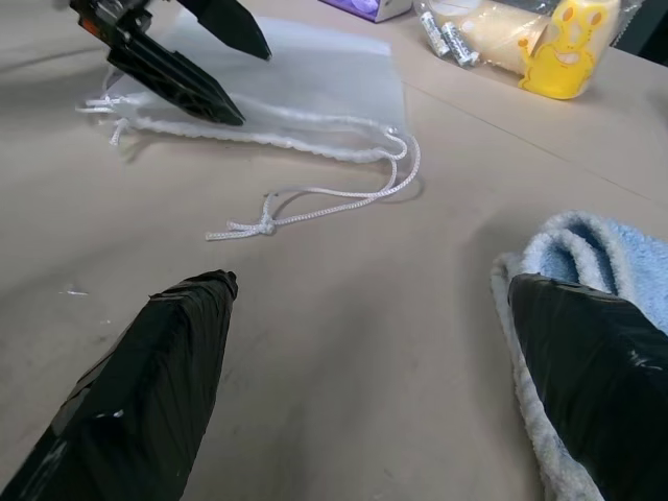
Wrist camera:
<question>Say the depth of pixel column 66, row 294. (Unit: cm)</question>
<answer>Roughly 16.4 centimetres.</answer>
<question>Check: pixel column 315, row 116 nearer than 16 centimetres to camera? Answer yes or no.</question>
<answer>No.</answer>
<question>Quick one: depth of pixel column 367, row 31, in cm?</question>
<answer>Roughly 43.6 centimetres.</answer>
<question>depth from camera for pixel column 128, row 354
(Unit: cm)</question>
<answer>Roughly 6.2 centimetres.</answer>
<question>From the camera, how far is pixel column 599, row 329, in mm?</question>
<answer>Roughly 68 millimetres.</answer>
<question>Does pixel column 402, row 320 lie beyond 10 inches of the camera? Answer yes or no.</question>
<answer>No.</answer>
